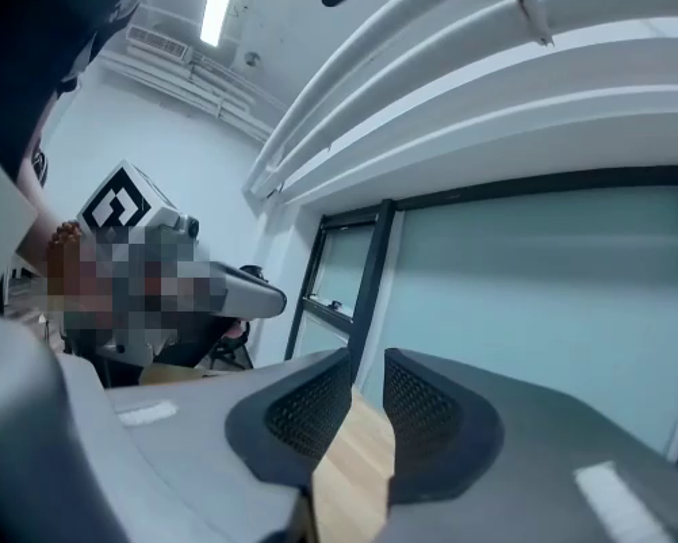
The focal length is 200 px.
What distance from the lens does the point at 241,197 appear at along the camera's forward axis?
7.977 feet

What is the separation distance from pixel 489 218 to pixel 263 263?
2.255m

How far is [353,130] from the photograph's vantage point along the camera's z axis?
1.062m

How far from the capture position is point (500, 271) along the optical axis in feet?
2.284

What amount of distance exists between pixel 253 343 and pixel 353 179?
5.982 feet

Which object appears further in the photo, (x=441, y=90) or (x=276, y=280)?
(x=276, y=280)

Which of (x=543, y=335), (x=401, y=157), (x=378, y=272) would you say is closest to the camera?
(x=543, y=335)

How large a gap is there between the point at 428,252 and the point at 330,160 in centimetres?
90.8

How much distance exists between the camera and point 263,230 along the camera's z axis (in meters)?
2.335

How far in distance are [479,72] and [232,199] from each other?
268.5 centimetres

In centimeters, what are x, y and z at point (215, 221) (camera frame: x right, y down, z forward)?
(-150.6, -57.3, 230.0)

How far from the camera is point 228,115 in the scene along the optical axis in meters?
1.914

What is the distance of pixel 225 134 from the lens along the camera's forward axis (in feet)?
7.088

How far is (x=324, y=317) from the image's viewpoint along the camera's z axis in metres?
1.672

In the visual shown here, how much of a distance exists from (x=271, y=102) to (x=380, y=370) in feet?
10.238

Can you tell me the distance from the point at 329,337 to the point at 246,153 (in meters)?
2.454

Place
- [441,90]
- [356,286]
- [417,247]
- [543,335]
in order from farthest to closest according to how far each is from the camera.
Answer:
[356,286] → [417,247] → [441,90] → [543,335]

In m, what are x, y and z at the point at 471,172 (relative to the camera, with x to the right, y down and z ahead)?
(0.580, -0.436, 0.721)

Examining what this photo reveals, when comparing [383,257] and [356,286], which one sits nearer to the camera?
[383,257]

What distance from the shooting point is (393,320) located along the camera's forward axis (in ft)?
3.734

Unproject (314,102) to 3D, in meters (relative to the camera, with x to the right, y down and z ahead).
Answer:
(-0.145, -0.804, 0.801)

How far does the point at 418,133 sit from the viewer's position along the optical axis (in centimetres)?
82.9

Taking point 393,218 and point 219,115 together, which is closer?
point 393,218
